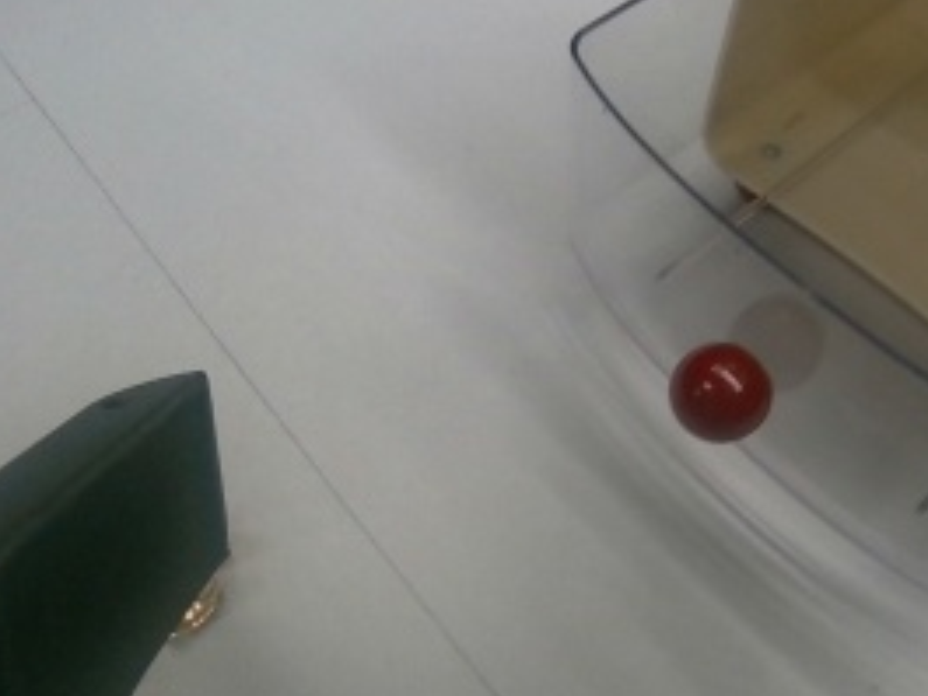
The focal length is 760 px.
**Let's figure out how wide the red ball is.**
roughly 0.7 in

